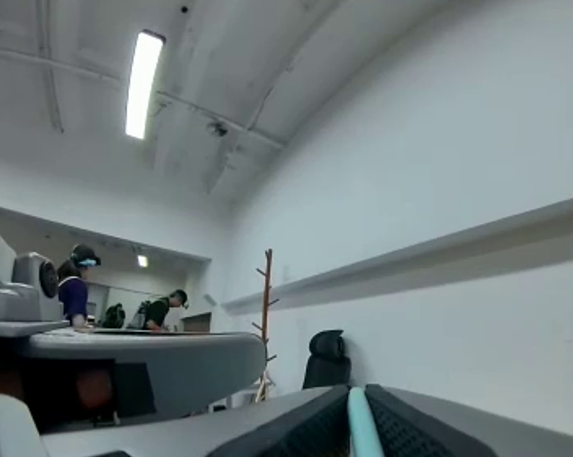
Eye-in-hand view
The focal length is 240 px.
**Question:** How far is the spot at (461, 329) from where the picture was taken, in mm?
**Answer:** 766 millimetres

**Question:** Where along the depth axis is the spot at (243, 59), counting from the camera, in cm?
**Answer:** 218.1 centimetres

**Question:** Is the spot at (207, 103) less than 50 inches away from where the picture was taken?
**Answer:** No

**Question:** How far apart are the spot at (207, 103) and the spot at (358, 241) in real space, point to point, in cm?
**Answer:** 238.6 centimetres

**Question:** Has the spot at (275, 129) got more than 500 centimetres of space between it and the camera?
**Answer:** No

